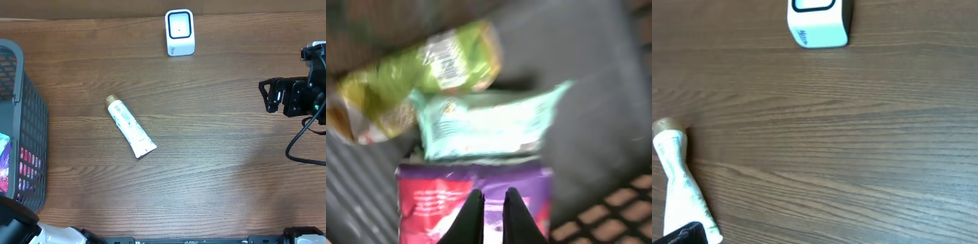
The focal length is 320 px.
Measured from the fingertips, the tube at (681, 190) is 43.2 cm away.
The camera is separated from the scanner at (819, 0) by 46.8 cm.
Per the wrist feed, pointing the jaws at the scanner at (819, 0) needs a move up.
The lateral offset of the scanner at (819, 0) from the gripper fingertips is 6.0 cm to the left.
